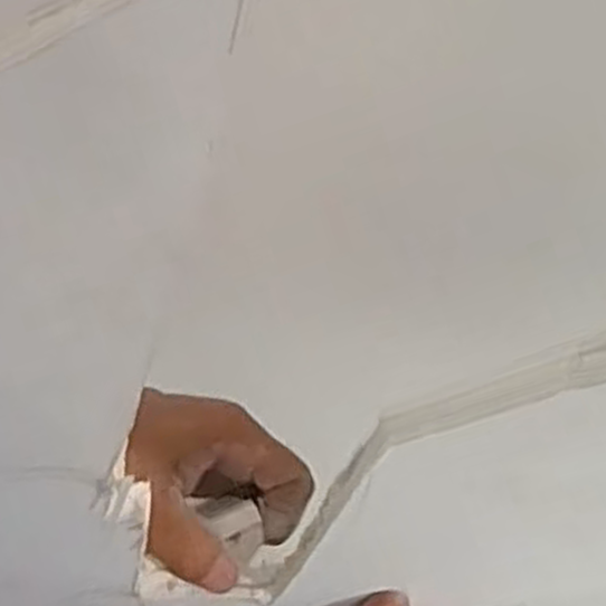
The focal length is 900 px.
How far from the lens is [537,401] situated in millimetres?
263

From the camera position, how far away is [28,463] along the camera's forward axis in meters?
0.279

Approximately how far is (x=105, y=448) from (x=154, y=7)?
16.5 centimetres

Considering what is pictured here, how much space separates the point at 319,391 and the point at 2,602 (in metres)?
0.179

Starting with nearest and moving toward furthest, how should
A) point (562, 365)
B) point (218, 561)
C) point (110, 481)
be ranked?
point (562, 365) → point (110, 481) → point (218, 561)

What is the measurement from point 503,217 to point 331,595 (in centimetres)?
18.8

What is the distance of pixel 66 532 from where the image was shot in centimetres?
32.6

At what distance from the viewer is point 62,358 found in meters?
0.228

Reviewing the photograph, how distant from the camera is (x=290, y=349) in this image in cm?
46.1

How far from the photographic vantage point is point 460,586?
41.2 cm

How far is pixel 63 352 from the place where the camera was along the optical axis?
22.7cm

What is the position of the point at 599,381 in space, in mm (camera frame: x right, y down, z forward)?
(81, 22, 255)

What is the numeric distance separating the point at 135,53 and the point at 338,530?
23.3 centimetres

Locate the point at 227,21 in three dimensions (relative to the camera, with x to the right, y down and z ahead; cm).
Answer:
(-1.3, -4.7, 14.7)

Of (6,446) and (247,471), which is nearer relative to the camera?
(6,446)

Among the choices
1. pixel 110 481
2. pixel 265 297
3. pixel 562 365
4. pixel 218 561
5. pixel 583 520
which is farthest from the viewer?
pixel 265 297

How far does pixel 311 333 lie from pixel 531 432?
18.8 cm

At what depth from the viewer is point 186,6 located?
142 mm

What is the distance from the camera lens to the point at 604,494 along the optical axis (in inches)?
13.05

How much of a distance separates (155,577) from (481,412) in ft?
0.621

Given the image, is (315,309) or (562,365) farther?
(315,309)

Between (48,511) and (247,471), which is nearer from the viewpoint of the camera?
(48,511)

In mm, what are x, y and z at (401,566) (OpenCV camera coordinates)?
(41, 110, 385)
